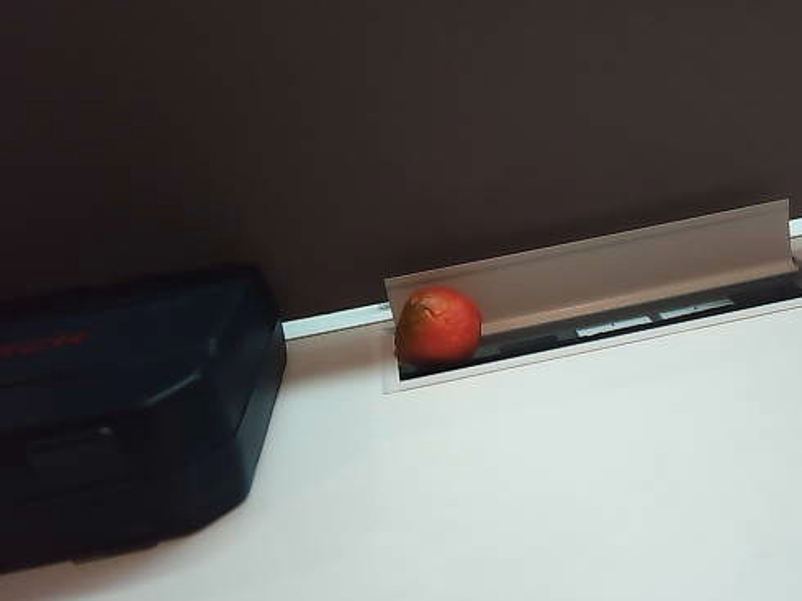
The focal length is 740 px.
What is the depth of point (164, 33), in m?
0.546
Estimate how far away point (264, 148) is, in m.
0.594
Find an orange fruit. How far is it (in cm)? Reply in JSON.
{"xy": [441, 326], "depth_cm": 58.0}
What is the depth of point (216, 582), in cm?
39.5
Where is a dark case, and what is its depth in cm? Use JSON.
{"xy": [113, 408], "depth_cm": 39.6}
